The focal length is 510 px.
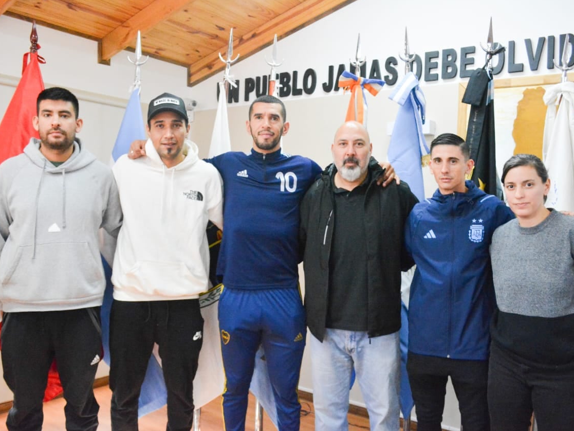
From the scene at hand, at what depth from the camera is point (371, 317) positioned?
83.4 inches

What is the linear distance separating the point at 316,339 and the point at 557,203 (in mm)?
1395

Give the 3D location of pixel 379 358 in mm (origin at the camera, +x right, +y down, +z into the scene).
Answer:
(397, 612, 2161)

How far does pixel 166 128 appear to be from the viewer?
2.40m

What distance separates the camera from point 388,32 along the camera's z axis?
382 centimetres

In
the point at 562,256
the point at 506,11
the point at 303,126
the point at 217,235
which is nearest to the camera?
the point at 562,256

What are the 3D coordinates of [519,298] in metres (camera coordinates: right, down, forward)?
(0.84, 0.30, 1.82)

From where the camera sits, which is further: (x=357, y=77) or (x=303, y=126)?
(x=303, y=126)

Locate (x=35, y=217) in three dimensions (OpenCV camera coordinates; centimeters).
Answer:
(-107, 1, 218)

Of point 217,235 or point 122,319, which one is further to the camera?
point 217,235

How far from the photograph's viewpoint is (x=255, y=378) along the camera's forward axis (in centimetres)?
284

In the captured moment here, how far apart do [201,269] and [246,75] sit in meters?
2.67

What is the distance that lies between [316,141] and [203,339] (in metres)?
1.93

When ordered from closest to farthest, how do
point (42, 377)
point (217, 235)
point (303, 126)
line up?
point (42, 377) → point (217, 235) → point (303, 126)

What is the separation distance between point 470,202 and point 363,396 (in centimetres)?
97

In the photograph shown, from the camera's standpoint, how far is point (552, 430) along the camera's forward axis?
175cm

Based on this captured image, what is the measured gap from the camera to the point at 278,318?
2298mm

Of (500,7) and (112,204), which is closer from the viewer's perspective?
(112,204)

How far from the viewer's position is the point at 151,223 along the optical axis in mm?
2328

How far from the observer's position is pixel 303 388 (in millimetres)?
4056

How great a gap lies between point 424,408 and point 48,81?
11.2 ft

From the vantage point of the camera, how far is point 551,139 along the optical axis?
2566mm

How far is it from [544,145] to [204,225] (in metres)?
1.83
